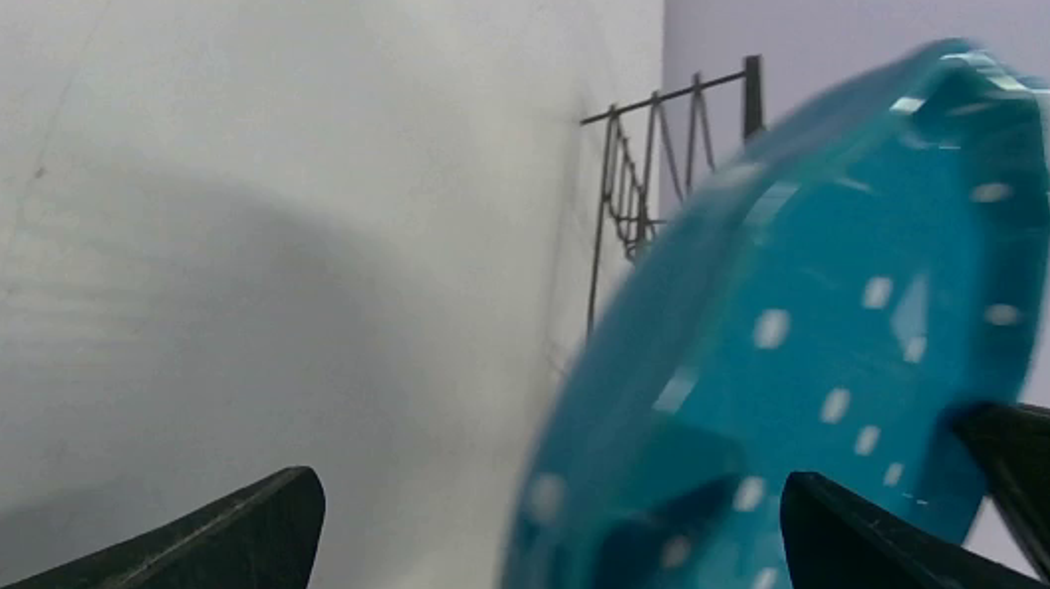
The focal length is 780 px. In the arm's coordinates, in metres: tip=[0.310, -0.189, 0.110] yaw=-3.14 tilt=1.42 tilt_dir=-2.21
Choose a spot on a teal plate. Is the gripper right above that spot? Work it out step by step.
Teal plate: at (840, 296)
Going straight down, the gripper lands at: (158, 474)
Offset right in the picture ≈ 0.023 m
Offset up in the picture ≈ 0.038 m
Picture right, in the arm's axes = (cos(yaw), sin(yaw)) = (cos(-3.14), sin(-3.14)) = (-1.000, -0.002)
Picture up, in the arm's axes = (-sin(yaw), cos(yaw)) = (0.002, -1.000)
Move = offset right × picture right + offset up × picture up = 0.023 × (-1.000, -0.002) + 0.038 × (0.002, -1.000) = (-0.023, -0.038) m
Goal = tip + move = (0.310, -0.189) + (-0.023, -0.038) = (0.287, -0.227) m
Length of the move = √((-0.023)² + (-0.038)²) = 0.044 m
Lined up (within 0.02 m)? 0.044 ≥ 0.02, so no
